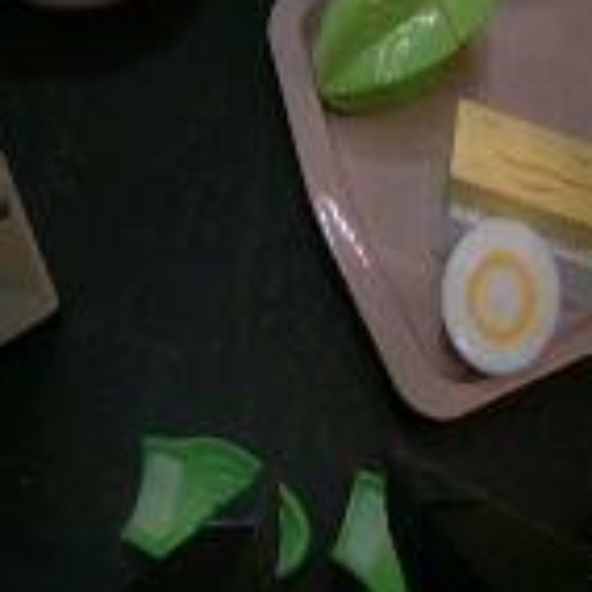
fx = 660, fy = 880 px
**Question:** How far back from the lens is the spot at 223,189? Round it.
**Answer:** 0.25 m

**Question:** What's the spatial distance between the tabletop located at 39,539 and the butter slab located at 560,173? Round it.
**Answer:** 0.19 m

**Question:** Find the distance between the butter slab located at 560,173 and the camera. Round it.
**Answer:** 0.23 m

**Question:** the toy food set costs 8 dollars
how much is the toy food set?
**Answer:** 8 dollars

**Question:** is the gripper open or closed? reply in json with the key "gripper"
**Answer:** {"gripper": "open"}

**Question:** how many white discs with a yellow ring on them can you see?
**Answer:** there is one white disc with a yellow ring.

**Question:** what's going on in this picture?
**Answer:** a robot gripper is over a dark surface with some green pieces near its jaws, next to a tray holding what looks like toy food.

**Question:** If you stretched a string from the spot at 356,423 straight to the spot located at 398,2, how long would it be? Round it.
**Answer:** 0.12 m

